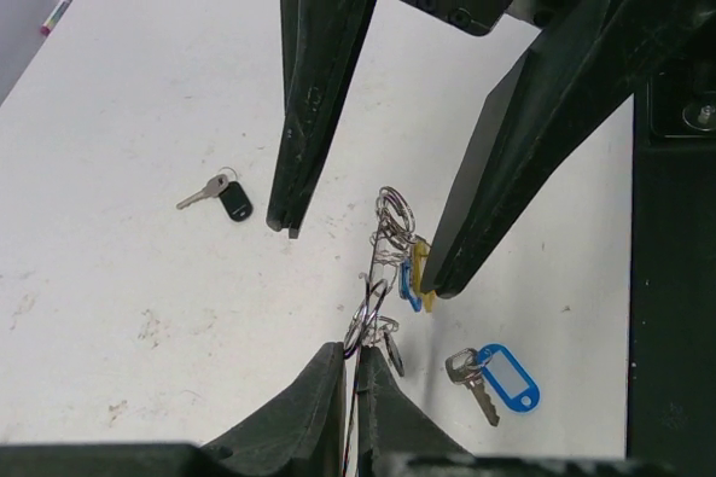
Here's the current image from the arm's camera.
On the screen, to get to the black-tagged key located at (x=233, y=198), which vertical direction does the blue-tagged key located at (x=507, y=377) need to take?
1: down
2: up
2
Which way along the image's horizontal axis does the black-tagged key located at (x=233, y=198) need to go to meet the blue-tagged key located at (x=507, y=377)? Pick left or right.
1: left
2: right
2
